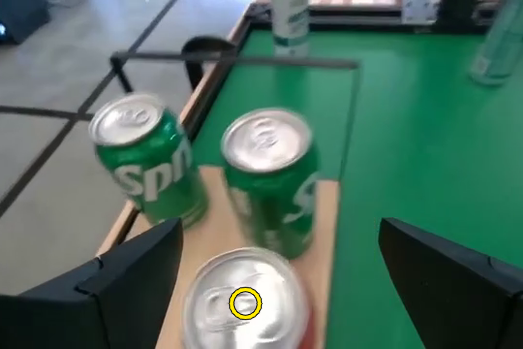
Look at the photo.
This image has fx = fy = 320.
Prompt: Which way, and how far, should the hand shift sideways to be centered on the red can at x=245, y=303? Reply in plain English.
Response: Looks like 13 millimetres to the left.

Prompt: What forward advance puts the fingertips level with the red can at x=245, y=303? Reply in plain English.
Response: 13 millimetres.

